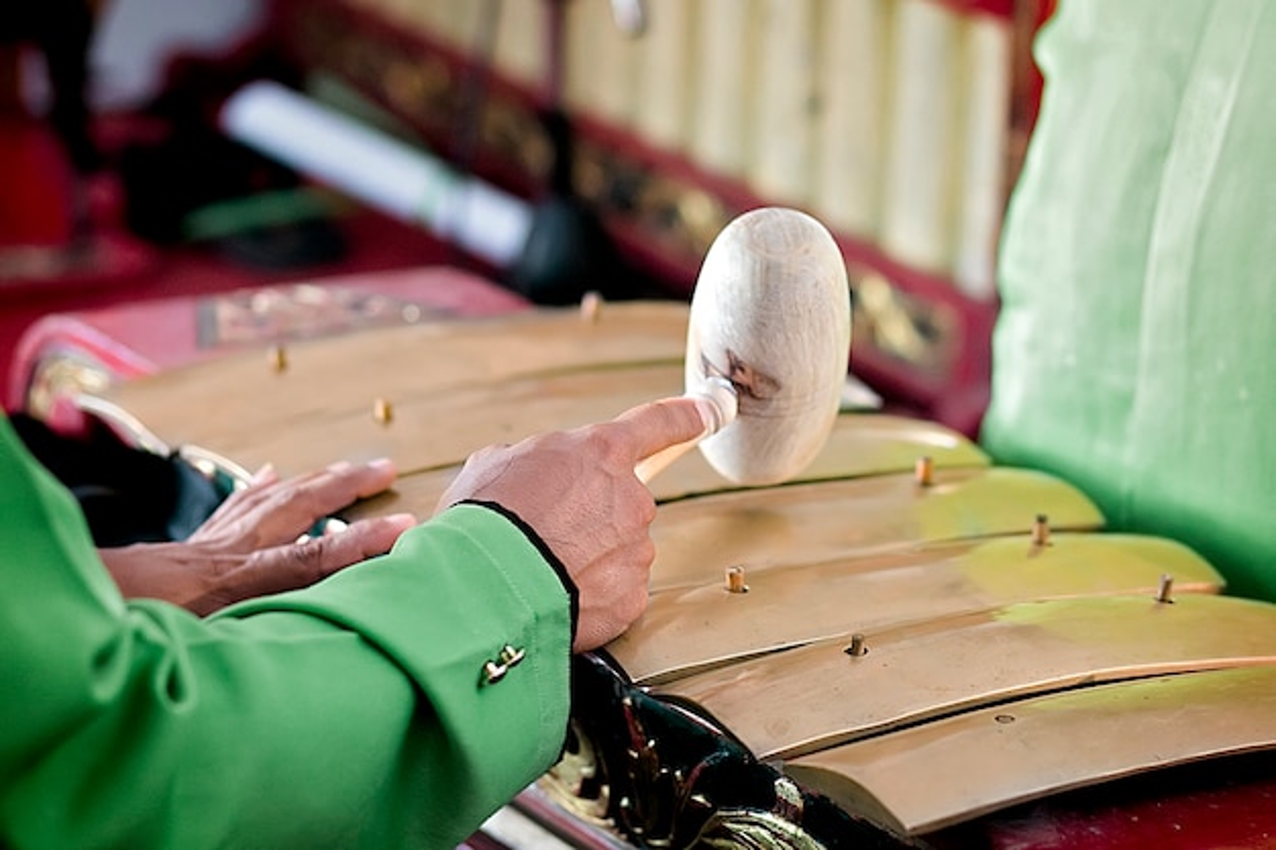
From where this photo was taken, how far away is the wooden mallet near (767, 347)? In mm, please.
Around 1375 millimeters.
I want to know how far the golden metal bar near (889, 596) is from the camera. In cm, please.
136.3 centimeters, roughly.
